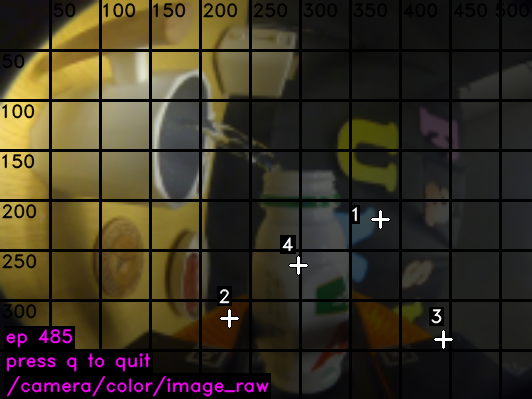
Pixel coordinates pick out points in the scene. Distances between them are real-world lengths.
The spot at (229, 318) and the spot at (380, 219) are 77 centimetres apart.
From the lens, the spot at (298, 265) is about 9 centimetres away.
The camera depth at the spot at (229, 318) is 10 centimetres.
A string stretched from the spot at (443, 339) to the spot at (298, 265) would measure 8 centimetres.
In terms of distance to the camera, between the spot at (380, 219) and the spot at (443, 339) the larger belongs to the spot at (380, 219).
